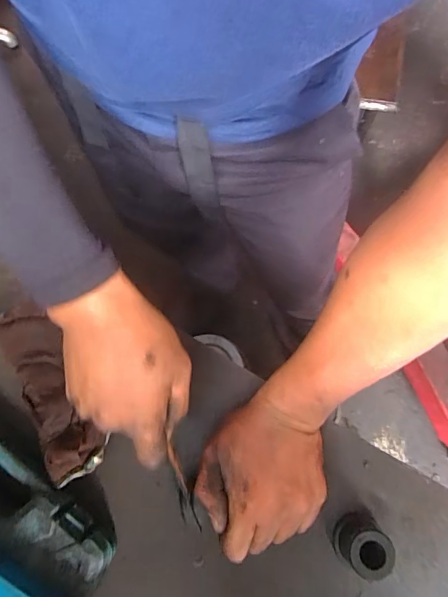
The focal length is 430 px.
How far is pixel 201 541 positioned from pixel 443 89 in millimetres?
1380

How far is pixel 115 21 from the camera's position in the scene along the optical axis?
234 millimetres

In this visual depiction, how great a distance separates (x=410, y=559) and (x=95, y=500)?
0.306 metres

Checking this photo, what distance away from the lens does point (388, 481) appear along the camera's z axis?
0.426 m

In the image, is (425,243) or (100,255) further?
(100,255)

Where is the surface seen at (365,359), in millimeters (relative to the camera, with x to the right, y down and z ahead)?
(107, 46, 323)

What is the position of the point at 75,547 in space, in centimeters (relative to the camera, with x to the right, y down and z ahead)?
(-12.2, 20.5, 35.4)

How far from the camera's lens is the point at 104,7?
0.226 meters

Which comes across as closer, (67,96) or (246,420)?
(246,420)

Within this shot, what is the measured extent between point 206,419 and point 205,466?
6.6 cm

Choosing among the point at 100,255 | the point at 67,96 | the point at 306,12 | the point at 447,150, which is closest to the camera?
the point at 306,12

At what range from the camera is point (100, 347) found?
1.019ft

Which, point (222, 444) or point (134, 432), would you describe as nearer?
point (134, 432)

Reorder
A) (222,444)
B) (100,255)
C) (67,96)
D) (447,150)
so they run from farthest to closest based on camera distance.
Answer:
(67,96) > (222,444) > (100,255) > (447,150)

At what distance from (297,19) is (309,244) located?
1.208 ft

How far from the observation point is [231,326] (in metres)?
1.277

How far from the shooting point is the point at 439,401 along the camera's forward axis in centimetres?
104.5

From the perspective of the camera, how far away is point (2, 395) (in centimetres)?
45.5

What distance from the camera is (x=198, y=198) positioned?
0.520 meters

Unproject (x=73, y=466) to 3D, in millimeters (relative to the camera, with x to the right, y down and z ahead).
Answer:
(-138, 154, 394)

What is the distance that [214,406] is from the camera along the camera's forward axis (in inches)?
17.46

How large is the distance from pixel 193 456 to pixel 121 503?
81 mm

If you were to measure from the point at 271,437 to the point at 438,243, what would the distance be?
0.703ft
